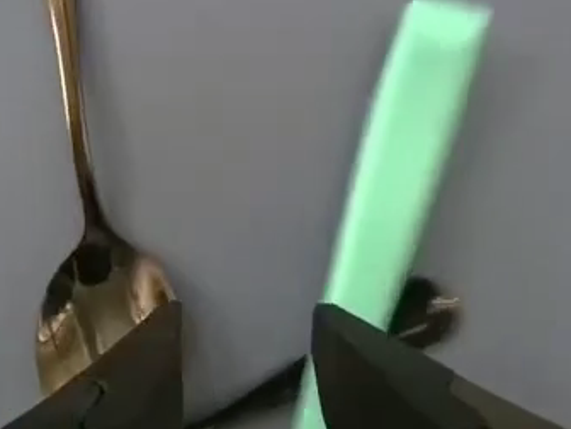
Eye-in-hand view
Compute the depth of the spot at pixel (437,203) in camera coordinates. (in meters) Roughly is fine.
0.15 meters

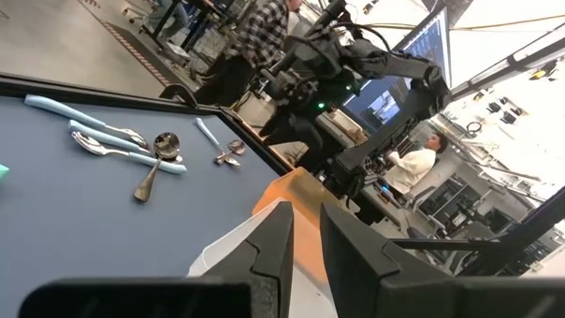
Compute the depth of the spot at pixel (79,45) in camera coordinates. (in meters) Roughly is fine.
2.38 meters

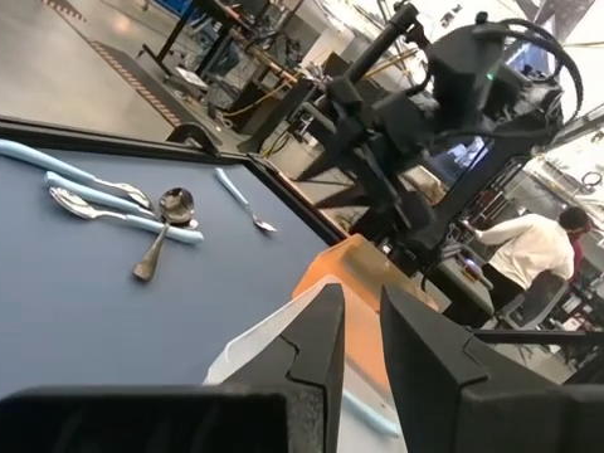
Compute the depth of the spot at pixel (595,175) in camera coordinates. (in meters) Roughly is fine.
3.38 meters

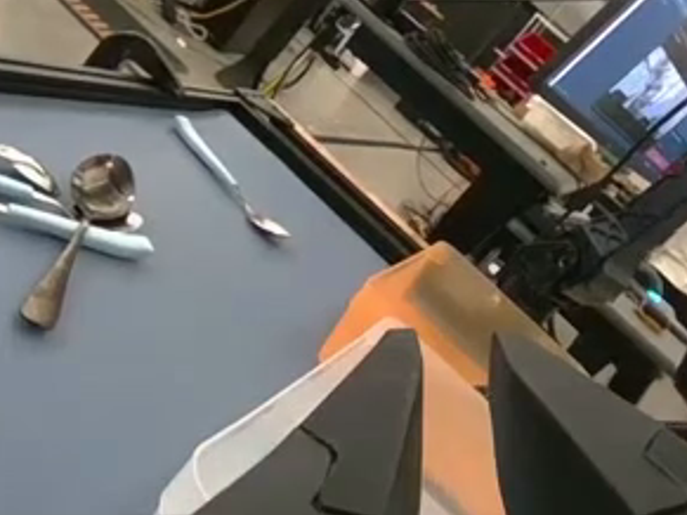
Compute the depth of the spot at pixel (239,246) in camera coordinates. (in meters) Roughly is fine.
0.58 meters

